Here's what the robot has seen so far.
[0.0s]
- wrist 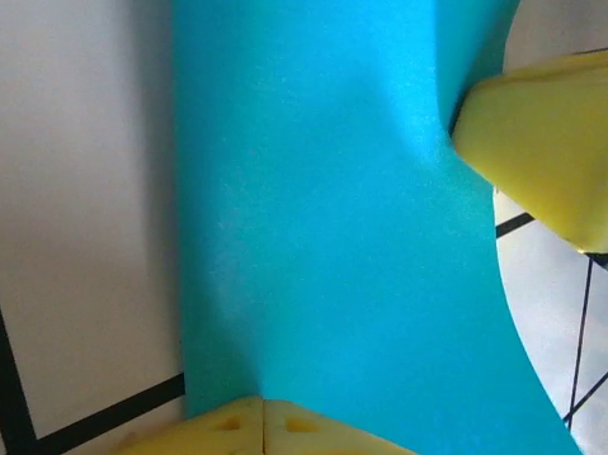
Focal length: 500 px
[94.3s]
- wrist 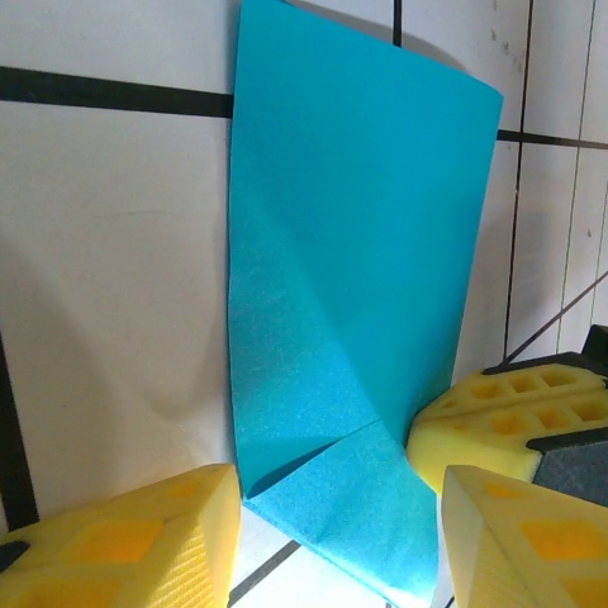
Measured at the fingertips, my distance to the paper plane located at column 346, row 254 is 2.1 inches.
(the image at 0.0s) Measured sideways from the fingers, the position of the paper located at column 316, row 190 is 0.4 inches right.
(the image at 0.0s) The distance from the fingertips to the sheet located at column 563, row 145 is 3.1 inches.
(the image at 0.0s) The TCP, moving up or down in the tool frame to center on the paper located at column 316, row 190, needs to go 1.6 inches up.
